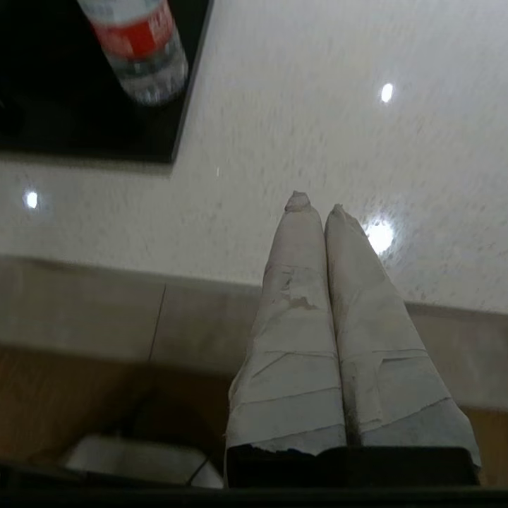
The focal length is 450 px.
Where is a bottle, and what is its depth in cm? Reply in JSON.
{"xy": [140, 46], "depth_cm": 34.7}
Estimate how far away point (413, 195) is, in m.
0.370
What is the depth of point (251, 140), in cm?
39.4
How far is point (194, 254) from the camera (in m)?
0.363
